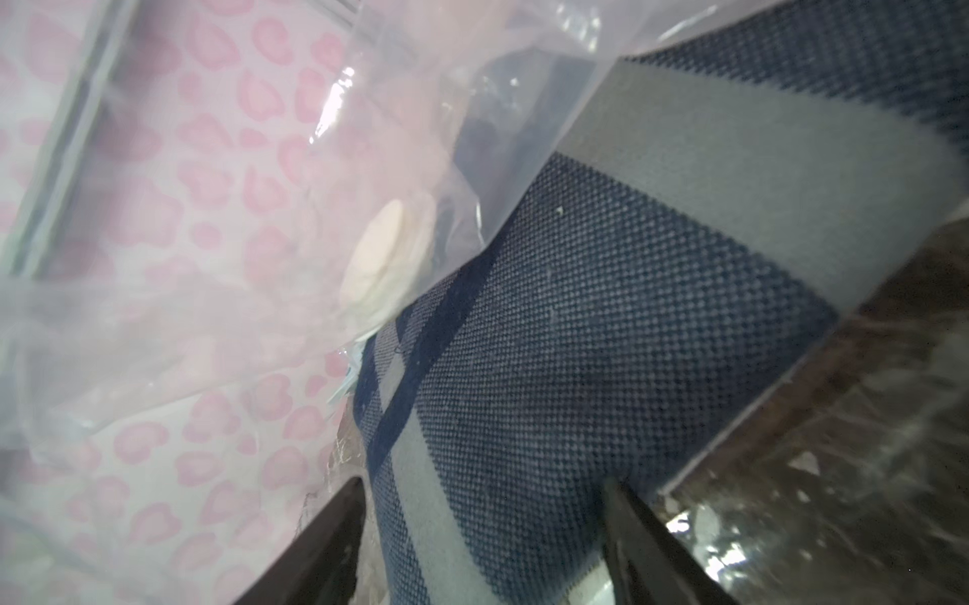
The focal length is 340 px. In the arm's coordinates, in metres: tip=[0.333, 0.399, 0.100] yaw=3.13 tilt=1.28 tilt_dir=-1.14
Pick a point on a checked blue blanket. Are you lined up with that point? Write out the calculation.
Checked blue blanket: pixel (602, 314)
Going straight down, the gripper lands at: (525, 501)
Offset right in the image ≈ 0.041 m
Offset up in the image ≈ 0.040 m
Image right, in the arm's axes = (cos(yaw), sin(yaw)) = (cos(3.13), sin(3.13)) = (-1.000, 0.012)
Image up, in the arm's axes = (-sin(yaw), cos(yaw)) = (-0.012, -1.000)
Move = offset right × image right + offset up × image up = 0.041 × (-1.000, 0.012) + 0.040 × (-0.012, -1.000) = (-0.041, -0.040) m
New position = tip + move = (0.333, 0.399) + (-0.041, -0.040) = (0.292, 0.359) m
Length of the move = √((-0.041)² + (-0.040)²) = 0.057 m
Lined up (within 0.02 m)? 0.057 ≥ 0.02, so no
